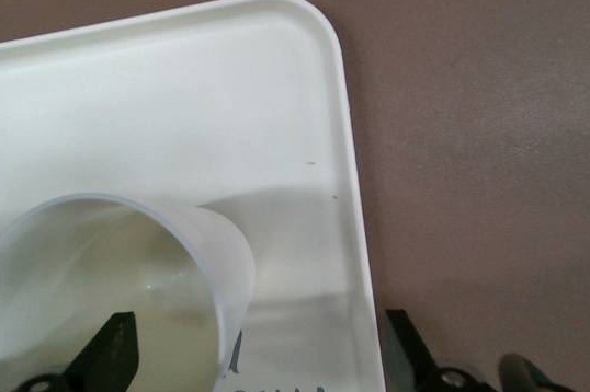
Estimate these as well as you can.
From the camera, how far is the tray at (211, 104)?
199 mm
Could you work out how far sideways the hand has to go to line up with the tray at (211, 104)?
Left 25 mm
